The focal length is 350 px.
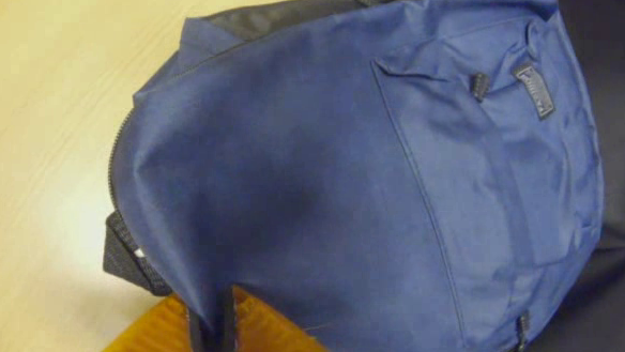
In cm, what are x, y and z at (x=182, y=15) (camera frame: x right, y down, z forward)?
(-7.9, -12.2, 19.9)

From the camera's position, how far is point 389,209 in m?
0.191

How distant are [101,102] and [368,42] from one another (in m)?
0.168

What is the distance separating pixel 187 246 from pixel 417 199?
0.423 ft

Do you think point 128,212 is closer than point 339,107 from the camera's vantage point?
Yes

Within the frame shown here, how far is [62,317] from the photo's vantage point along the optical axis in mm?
141

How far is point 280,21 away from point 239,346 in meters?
0.205

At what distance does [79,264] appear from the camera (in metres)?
0.151

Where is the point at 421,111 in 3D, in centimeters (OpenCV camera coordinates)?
(7.0, -4.4, 21.2)

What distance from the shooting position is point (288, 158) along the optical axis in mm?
180

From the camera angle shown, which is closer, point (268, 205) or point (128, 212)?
point (128, 212)

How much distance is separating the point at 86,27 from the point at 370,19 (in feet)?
0.599

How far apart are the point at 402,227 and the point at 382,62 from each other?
0.370ft

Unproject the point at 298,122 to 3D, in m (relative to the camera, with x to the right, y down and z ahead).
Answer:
(-0.007, -0.032, 0.185)

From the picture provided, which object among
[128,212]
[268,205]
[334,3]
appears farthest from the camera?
[334,3]

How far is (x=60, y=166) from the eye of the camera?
0.155 metres

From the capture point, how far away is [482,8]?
8.31 inches

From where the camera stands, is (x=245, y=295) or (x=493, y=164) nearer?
(x=245, y=295)

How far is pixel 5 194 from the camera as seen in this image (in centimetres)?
13.9

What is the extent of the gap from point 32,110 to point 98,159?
57 millimetres

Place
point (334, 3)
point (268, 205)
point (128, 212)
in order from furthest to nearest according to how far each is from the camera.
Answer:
point (334, 3) > point (268, 205) > point (128, 212)

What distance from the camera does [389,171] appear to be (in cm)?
19.7

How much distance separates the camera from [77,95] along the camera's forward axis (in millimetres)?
164
